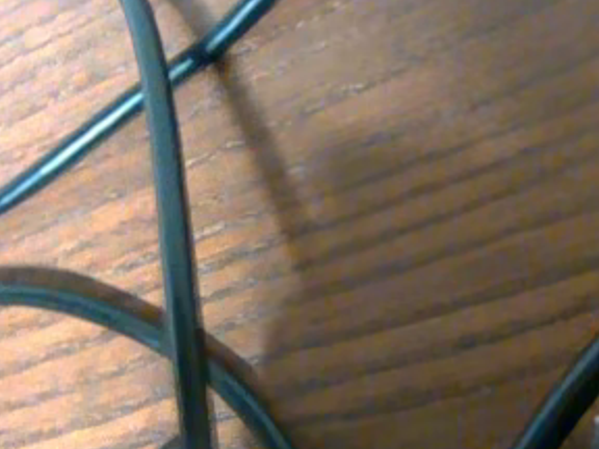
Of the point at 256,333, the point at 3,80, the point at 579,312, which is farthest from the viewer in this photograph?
the point at 3,80

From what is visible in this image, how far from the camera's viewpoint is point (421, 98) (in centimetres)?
11.5

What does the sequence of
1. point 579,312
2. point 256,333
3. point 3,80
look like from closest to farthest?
1. point 579,312
2. point 256,333
3. point 3,80

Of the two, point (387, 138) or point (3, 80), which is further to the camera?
point (3, 80)

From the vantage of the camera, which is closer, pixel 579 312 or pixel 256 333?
pixel 579 312

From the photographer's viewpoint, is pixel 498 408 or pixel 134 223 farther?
pixel 134 223

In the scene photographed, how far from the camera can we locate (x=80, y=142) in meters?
0.140

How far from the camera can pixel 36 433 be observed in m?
0.133

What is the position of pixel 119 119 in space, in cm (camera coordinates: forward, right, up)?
(13.7, -3.4, 2.0)

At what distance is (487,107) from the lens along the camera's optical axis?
0.110m

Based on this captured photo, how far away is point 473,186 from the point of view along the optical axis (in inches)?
4.28

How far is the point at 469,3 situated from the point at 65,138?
83mm

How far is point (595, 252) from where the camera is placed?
99 mm

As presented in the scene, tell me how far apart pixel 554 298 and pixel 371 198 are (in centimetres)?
3.5

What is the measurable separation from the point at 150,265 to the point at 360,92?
50mm

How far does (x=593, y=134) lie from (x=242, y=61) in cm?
6.5

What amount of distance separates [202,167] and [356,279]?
0.037 m

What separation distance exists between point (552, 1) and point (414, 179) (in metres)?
0.037

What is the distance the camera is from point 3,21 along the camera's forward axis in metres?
0.155

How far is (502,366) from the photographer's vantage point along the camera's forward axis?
0.102m

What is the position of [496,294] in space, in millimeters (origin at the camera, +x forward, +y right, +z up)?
(104, 31, -11)

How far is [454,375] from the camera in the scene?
10.4 centimetres

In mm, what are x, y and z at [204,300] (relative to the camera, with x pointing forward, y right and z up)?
(124, -16, -14)
